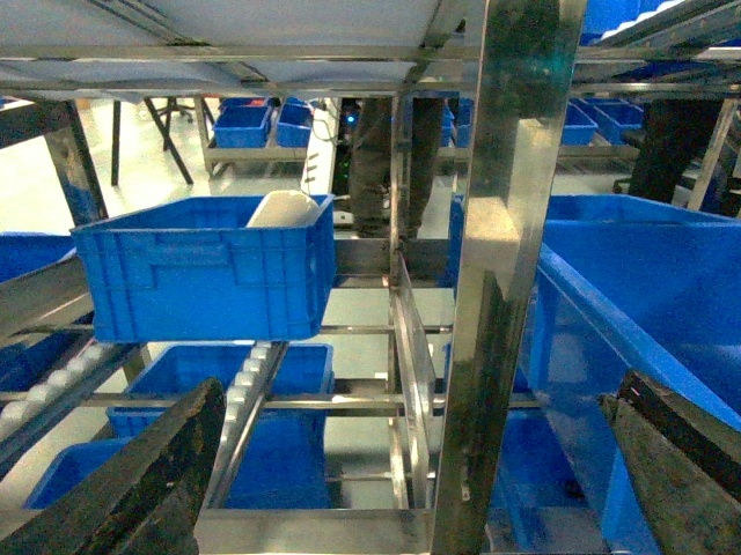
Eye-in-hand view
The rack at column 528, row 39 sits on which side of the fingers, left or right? Right
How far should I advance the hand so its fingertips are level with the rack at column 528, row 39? Approximately 13.3 cm
